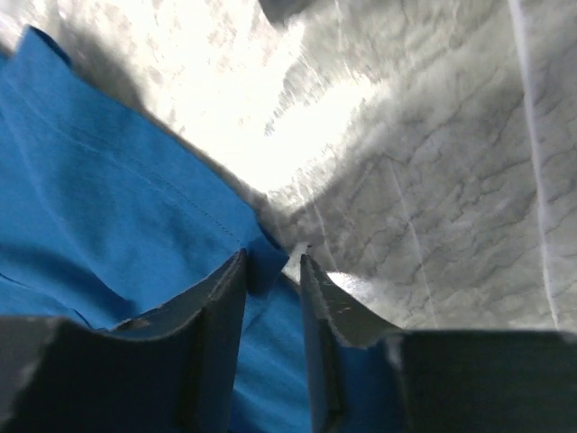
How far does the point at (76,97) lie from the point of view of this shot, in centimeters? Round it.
That's 14cm.
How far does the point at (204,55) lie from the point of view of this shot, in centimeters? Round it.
That's 13cm.
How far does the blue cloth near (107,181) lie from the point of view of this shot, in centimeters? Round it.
That's 16cm.
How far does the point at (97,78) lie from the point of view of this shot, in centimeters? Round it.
That's 16cm.
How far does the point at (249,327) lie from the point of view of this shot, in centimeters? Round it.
That's 17cm.
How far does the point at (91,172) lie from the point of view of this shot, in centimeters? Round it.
That's 15cm.
